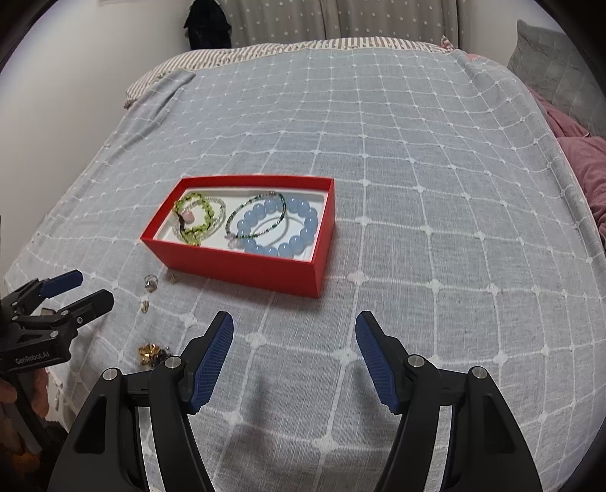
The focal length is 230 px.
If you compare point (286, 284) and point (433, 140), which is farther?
point (433, 140)

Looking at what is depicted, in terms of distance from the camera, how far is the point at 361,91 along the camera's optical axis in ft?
1.604

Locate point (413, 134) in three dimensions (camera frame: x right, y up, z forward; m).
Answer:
(0.222, 0.232, 0.358)

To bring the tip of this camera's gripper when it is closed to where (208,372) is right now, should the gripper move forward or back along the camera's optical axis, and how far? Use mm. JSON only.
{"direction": "back", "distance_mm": 51}

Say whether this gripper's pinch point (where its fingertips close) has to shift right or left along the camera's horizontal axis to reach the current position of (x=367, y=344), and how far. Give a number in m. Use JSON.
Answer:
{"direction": "right", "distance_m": 0.030}

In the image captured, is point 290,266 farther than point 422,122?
No

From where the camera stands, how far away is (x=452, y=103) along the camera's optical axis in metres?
0.409

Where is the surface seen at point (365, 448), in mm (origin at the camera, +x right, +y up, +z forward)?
(49, -137, 120)

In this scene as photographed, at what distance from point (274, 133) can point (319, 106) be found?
6.64 inches

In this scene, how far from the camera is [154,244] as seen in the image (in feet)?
0.660

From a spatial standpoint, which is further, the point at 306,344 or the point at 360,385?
the point at 306,344

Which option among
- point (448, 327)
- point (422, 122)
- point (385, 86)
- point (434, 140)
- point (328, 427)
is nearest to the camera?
point (328, 427)

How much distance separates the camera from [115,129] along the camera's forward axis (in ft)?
2.030

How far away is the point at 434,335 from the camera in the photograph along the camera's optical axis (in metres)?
0.162

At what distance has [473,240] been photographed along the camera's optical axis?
20.9cm

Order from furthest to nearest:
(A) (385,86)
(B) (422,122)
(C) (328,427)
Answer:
(A) (385,86), (B) (422,122), (C) (328,427)

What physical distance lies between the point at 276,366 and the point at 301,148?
32.2cm

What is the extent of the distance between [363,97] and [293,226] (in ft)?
1.655

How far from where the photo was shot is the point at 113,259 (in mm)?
268

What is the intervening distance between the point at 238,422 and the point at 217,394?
30 mm

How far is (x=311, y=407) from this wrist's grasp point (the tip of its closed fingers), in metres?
0.077

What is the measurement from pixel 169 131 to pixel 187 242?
0.571 meters

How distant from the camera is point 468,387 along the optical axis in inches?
2.02

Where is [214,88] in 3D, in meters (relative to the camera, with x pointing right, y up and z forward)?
(-0.295, 0.612, 0.649)

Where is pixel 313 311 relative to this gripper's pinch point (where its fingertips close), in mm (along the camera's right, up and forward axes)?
(13, -10, 65)

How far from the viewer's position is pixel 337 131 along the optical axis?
38.0 centimetres

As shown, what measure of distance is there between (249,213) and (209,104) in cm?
68.2
